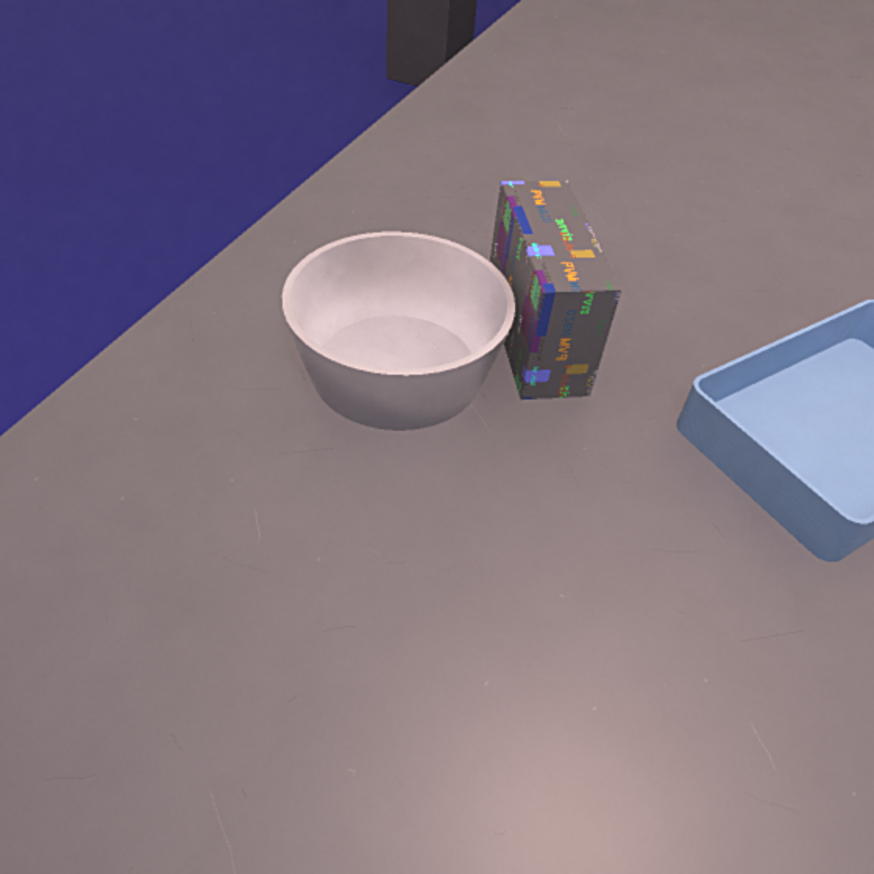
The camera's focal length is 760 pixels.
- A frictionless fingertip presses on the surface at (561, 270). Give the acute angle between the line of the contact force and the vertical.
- around 0°
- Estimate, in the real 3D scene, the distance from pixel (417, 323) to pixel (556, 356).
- around 10 centimetres
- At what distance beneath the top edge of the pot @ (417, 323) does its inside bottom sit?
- around 5 centimetres
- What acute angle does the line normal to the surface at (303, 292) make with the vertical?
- around 78°
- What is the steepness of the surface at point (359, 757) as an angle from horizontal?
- around 0°
